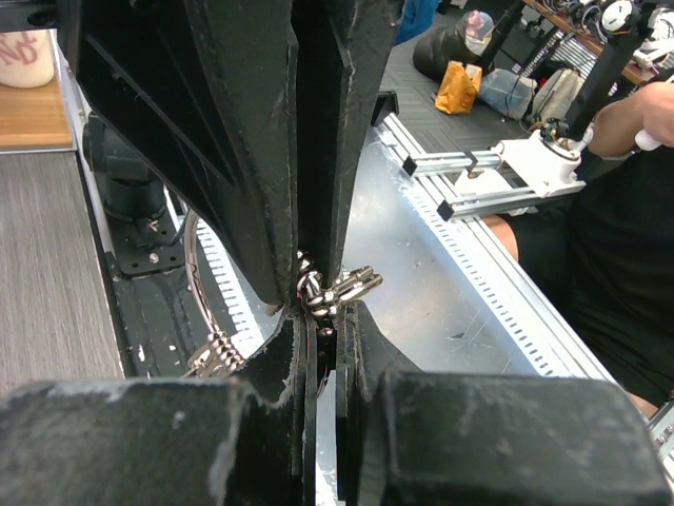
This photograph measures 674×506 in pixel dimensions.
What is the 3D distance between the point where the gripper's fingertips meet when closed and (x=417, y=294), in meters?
0.439

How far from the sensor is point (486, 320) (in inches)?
23.07

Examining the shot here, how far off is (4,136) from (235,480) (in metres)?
0.630

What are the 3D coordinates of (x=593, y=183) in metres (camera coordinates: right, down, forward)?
(0.523, -0.146, 0.839)

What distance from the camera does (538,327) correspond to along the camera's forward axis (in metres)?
0.616

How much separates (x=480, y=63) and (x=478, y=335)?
295.1cm

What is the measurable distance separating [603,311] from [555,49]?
3308mm

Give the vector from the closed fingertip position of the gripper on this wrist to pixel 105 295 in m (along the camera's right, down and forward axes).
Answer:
(-0.237, 0.024, 0.276)

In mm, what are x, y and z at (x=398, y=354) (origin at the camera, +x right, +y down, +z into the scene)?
(13, 22, 90)

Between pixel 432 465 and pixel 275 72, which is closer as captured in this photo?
pixel 432 465

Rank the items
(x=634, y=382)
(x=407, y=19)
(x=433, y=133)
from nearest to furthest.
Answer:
(x=634, y=382) → (x=407, y=19) → (x=433, y=133)

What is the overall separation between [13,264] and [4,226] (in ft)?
0.175

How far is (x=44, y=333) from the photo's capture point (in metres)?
0.382

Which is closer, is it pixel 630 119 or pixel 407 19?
pixel 630 119

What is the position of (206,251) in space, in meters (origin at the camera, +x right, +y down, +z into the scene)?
(-0.158, -0.005, 0.499)

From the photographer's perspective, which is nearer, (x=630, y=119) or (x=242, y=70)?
(x=242, y=70)

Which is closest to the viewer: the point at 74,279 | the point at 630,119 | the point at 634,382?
the point at 74,279

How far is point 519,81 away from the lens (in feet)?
10.521

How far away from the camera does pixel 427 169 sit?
756 millimetres

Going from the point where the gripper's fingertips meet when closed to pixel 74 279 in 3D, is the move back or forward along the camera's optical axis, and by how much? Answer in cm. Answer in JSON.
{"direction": "forward", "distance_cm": 27.4}

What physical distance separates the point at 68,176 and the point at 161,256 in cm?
16.8

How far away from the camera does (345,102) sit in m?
0.089

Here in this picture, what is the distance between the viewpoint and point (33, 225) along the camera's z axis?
44.6 centimetres

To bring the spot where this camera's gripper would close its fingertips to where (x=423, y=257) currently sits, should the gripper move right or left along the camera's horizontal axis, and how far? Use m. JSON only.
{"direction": "right", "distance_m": 0.133}

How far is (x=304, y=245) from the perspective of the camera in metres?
0.122

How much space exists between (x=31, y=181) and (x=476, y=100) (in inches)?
131.07

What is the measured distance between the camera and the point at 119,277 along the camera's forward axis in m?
0.441
